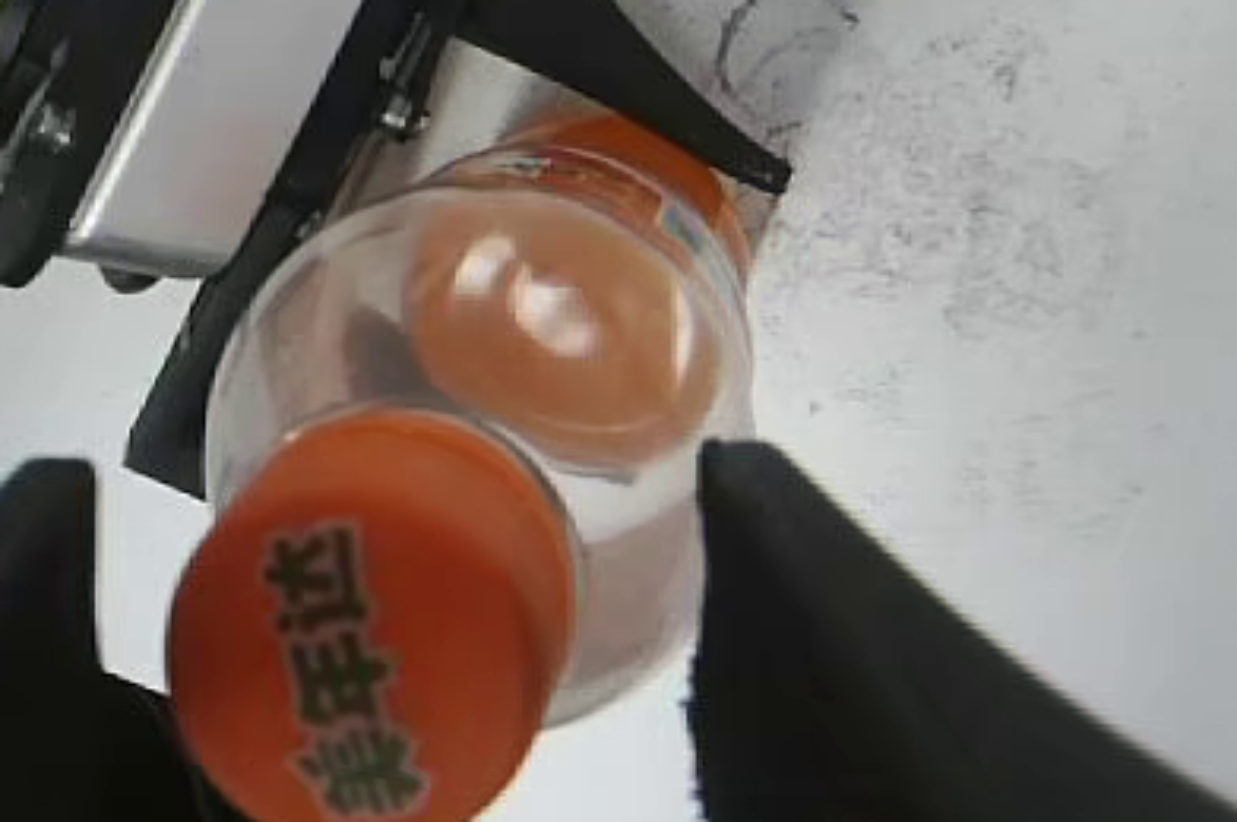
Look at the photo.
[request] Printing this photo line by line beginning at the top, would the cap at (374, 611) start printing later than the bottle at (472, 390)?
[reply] Yes.
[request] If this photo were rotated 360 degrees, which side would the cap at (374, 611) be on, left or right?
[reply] Left.
